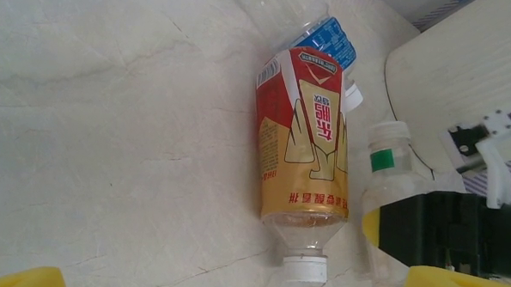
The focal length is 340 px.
> Sliding a ruler held flat across the picture from its bottom edge upward, which of the bottle near 395,182 or the white cap near 301,268 does the ruler reach first?
the white cap
> Held up as a printed transparency and seen from its printed side, which side of the bottle near 395,182 would the white cap near 301,268 be on, right or left?
left
> With x increasing to the right across the image, is the x-coordinate of the white cap near 301,268 less than that of the bottle near 395,182?
yes
